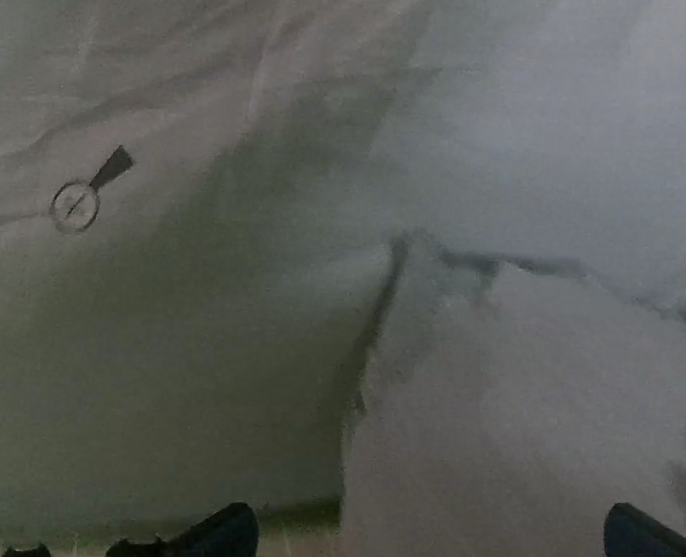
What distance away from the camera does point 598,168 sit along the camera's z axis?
1.010 ft

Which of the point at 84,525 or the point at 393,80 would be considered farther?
the point at 84,525

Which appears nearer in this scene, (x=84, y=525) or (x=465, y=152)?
(x=465, y=152)

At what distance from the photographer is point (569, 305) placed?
309mm

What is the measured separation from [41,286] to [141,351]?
75 millimetres

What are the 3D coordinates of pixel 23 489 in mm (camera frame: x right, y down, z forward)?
(-264, 150, 344)

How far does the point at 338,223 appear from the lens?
29.9cm

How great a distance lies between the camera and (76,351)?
0.290 m

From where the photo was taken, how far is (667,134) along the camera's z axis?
11.84 inches

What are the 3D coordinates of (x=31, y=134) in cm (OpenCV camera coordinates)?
(-16.5, -8.1, 23.7)

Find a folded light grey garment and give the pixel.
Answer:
(545, 404)

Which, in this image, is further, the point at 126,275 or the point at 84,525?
the point at 84,525

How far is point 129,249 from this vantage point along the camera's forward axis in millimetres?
273

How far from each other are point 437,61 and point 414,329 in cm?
15.3

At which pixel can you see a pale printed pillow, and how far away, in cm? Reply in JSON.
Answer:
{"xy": [260, 98], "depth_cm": 26.3}

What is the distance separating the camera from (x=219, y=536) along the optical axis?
0.105 m

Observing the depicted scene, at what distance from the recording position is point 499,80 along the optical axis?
0.280 meters

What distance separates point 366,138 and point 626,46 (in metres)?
0.176

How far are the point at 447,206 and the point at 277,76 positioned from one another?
0.409 feet
